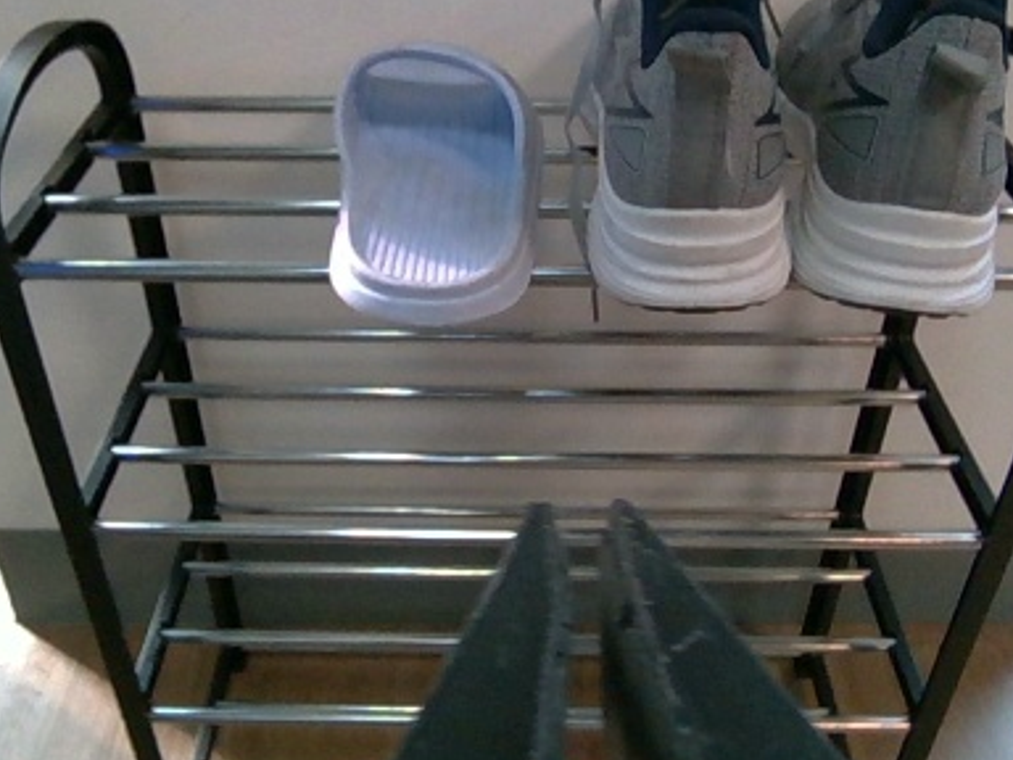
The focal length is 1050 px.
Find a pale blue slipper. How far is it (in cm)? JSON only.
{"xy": [436, 180], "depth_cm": 47.9}
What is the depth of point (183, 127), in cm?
61.7
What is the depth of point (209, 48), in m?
0.597
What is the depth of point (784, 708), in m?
0.071
